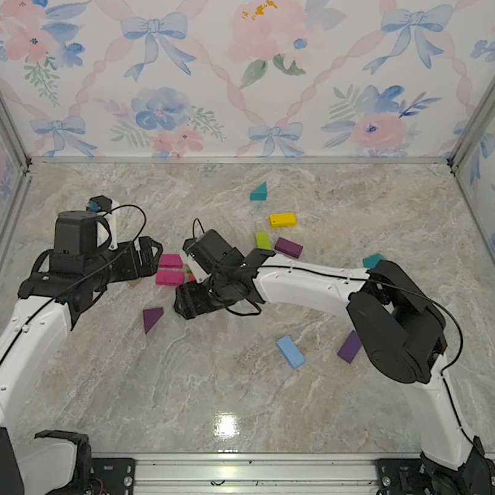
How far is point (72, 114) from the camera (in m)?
1.158
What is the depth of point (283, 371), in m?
0.882
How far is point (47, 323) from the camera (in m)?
0.542
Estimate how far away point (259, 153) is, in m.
1.261
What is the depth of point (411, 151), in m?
1.254
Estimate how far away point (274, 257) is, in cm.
71.1
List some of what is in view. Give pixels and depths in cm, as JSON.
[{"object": "purple triangular block", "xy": [150, 315], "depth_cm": 94.2}, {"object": "yellow small block", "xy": [277, 221], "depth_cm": 109.8}, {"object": "dark purple small block", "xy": [294, 249], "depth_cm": 105.8}]
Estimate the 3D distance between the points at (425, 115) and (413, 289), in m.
0.735
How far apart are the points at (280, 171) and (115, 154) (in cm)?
45.7
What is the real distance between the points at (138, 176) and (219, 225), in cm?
26.8
